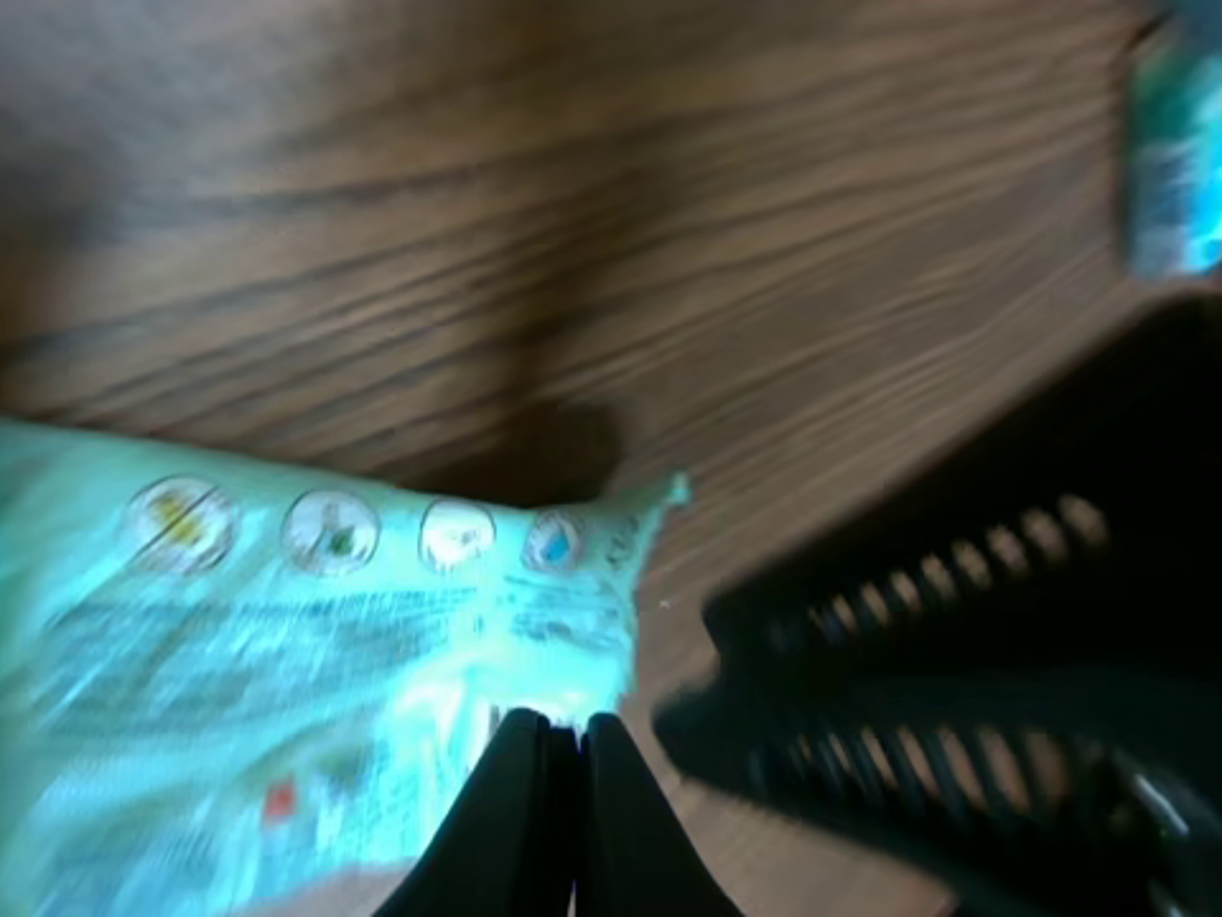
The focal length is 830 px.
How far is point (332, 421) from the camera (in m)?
0.140
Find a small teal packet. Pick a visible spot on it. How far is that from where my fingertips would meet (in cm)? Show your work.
Where the fingertips would meet: at (550, 753), depth ≈ 9.5 cm
Small teal packet: at (1215, 164), depth ≈ 24.4 cm
Forward = object depth - fingertip depth = 24.4 - 9.5 = 14.9 cm
Right of the fingertips ≈ 19.6 cm
Down from the fingertips ≈ -12.2 cm
Total distance = √(forward² + right² + down²) = √(14.9² + 19.6² + (-12.2)²) = 27.5 cm
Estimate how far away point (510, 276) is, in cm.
15.1
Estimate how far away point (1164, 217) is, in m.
0.259
